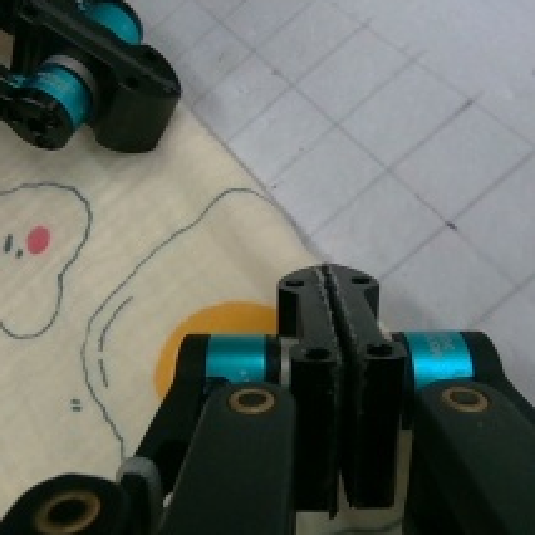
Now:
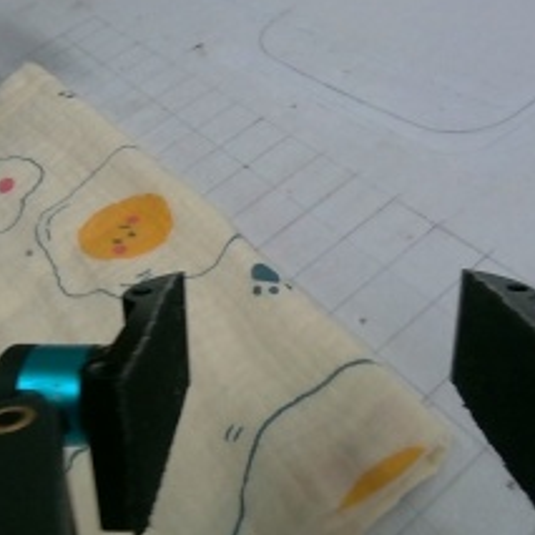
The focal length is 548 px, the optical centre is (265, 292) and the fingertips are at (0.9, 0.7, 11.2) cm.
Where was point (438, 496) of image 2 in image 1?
out of view
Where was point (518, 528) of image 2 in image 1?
out of view
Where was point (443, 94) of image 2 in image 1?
out of view
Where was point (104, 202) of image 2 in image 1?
[191, 302]
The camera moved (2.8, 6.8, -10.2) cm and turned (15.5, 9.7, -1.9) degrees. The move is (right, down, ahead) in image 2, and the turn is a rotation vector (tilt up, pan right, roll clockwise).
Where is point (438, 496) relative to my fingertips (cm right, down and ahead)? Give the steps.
Match in image 1: out of view, so can't triangulate
Depth by eye: about 13.0 cm
Right of the camera = (x - centre x) * depth / focal length = (438 - 265) * 13.0 / 548 = 4.1 cm
Down from the camera = (y - centre y) * depth / focal length = (496 - 292) * 13.0 / 548 = 4.8 cm
Offset = (right, down, depth) - fingertips = (4.1, 4.8, 13.0) - (0.9, 0.7, 11.2) = (3.2, 4.1, 1.8) cm
Between the fingers? no
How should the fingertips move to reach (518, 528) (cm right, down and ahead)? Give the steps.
Match in image 1: out of view, so can't triangulate
Depth by eye: about 12.2 cm
Right of the camera = (x - centre x) * depth / focal length = (518 - 265) * 12.2 / 548 = 5.6 cm
Down from the camera = (y - centre y) * depth / focal length = (528 - 292) * 12.2 / 548 = 5.3 cm
Offset = (right, down, depth) - fingertips = (5.6, 5.3, 12.2) - (0.9, 0.7, 11.2) = (4.7, 4.6, 1.0) cm
Between the fingers? no
